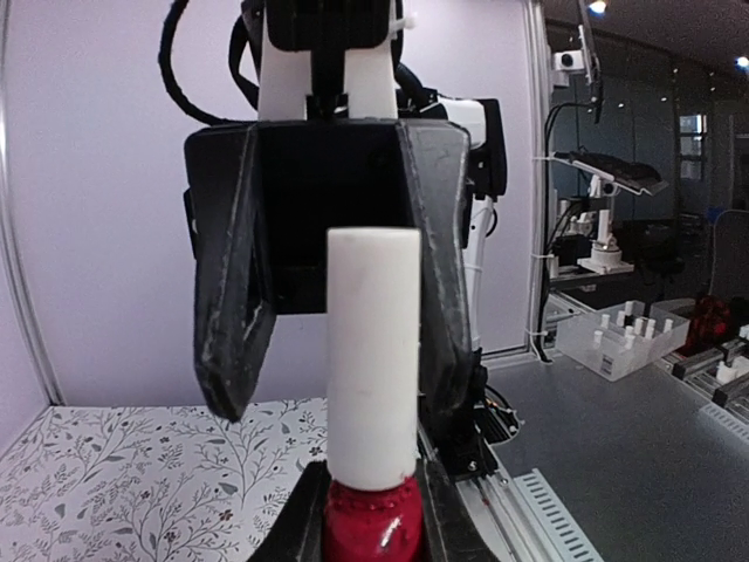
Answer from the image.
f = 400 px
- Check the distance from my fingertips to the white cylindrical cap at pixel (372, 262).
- 6.5 centimeters
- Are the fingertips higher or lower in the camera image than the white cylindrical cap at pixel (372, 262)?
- lower
